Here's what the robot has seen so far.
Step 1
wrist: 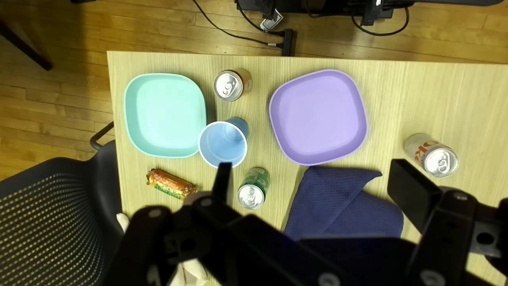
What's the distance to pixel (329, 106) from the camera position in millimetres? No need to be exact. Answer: ~600 mm
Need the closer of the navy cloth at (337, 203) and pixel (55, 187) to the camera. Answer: the navy cloth at (337, 203)
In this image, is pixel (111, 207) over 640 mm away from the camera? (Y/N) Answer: Y
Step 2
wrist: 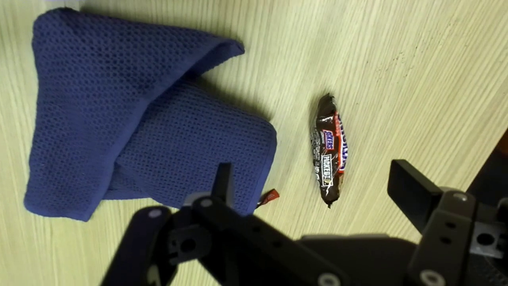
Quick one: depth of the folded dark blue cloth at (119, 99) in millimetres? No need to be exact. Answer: ~252 mm
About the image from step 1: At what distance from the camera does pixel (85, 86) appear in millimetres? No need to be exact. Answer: ~1472 mm
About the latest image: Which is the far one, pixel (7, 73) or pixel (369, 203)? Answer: pixel (369, 203)
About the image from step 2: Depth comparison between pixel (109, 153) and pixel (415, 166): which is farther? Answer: pixel (415, 166)
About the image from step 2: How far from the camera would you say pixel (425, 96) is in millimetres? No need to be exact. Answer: ~289 mm
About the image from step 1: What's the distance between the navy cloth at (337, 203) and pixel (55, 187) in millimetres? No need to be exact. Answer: ~813 mm
